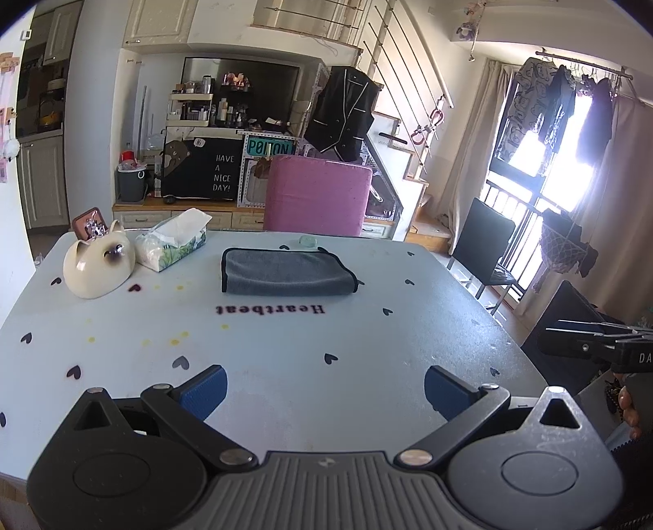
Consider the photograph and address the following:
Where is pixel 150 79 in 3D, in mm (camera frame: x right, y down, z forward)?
(-1406, -1750, 1665)

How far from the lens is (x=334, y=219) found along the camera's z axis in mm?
2211

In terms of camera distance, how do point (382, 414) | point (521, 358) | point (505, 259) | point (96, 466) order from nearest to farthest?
point (96, 466)
point (382, 414)
point (521, 358)
point (505, 259)

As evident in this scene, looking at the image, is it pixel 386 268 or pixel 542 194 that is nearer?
pixel 386 268

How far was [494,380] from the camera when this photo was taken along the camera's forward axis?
560mm

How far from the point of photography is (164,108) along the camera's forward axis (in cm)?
189.7

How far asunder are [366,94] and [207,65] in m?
1.276

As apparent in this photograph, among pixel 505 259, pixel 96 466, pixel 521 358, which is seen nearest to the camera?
pixel 96 466

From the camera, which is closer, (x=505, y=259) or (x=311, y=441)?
(x=311, y=441)

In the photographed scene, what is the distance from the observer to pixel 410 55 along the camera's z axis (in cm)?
171.8

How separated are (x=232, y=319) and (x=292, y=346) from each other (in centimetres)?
12.3

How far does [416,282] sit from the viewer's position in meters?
0.817

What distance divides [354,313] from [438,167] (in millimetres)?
2900

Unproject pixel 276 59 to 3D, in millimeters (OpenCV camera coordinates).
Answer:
(-395, -1917, 1877)

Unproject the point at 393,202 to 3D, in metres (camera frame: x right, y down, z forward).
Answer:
(0.597, -0.838, 2.559)

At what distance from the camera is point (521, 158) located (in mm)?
2221

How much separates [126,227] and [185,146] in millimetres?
776

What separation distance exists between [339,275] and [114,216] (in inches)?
83.49

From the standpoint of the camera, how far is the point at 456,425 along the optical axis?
0.074 meters

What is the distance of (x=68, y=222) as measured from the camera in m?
1.738

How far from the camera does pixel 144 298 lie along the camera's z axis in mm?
527

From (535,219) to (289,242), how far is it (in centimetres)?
255.4
